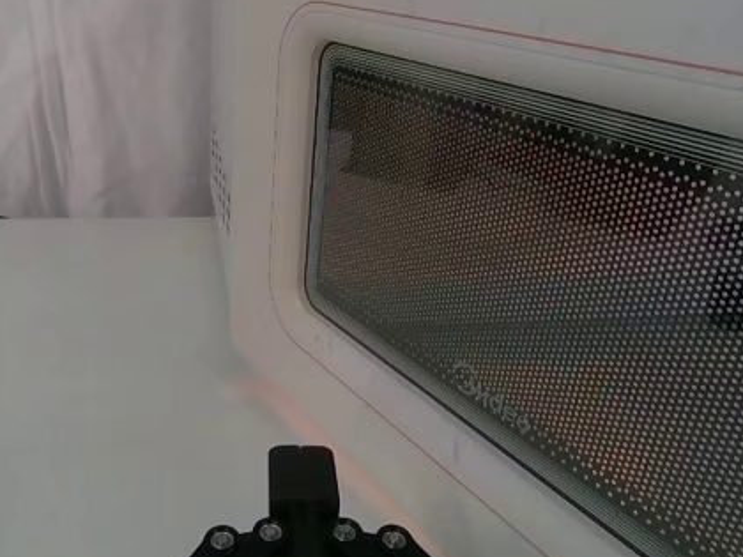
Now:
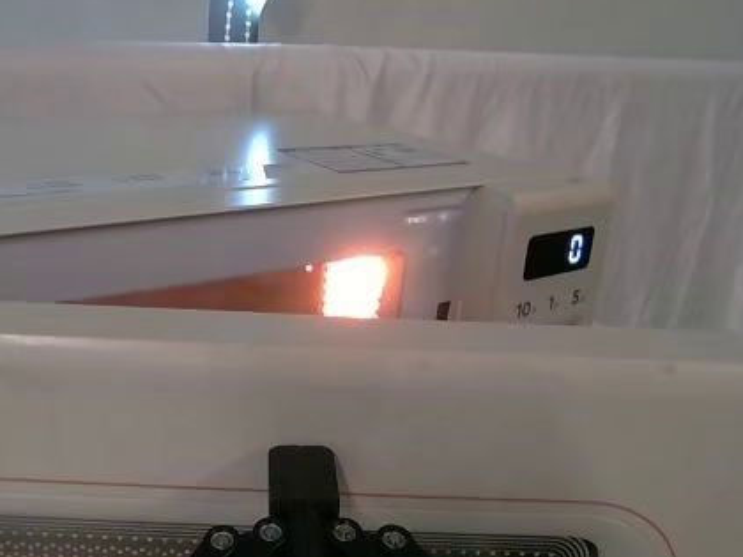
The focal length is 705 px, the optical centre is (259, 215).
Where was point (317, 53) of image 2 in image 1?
out of view
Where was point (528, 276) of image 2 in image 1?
out of view
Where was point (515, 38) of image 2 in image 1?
out of view
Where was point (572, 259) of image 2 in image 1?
out of view
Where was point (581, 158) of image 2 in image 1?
out of view
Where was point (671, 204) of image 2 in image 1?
out of view
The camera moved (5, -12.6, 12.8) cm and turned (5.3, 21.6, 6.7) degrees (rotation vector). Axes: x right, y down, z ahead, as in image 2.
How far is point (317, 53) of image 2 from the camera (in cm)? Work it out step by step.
Same point in image 1: out of view, so can't triangulate
Depth by eye ≈ 64.9 cm
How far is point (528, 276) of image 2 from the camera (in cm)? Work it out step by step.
Same point in image 1: out of view, so can't triangulate
Depth by eye ≈ 35.3 cm
